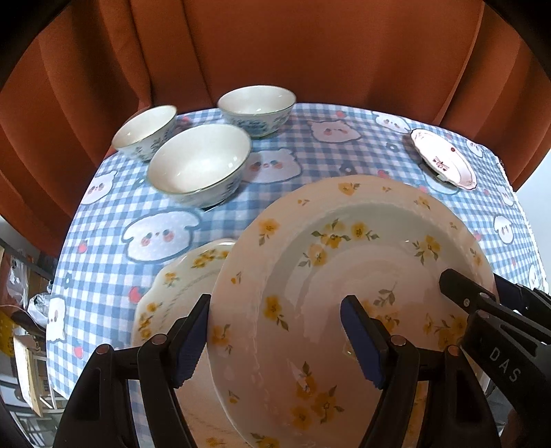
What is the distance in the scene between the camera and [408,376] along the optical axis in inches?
2.02

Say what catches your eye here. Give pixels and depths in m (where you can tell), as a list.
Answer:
- rust-orange pleated curtain [310,52]
- large round yellow-flowered plate [344,293]
- scalloped yellow-flowered plate [179,286]: 0.192 m

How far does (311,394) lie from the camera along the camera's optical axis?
0.103 m

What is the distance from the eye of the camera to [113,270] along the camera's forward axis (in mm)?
220

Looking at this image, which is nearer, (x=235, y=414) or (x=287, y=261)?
(x=235, y=414)

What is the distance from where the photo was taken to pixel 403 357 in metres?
0.061

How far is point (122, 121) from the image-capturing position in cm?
37.5

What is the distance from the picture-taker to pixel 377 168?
31.1 centimetres

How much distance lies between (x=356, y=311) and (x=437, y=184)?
0.364 m

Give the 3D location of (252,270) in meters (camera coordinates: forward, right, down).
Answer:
(0.113, -0.014, 0.016)

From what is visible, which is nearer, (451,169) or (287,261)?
(287,261)

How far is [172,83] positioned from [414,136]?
50.1 centimetres

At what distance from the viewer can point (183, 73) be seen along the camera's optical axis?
11.37 inches

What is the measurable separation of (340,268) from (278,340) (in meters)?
0.062

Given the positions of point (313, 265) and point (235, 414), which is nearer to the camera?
point (235, 414)

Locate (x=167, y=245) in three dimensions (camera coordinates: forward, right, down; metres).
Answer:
(0.239, -0.137, 0.006)

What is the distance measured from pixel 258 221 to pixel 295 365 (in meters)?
0.090

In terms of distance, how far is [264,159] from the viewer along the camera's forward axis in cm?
31.1
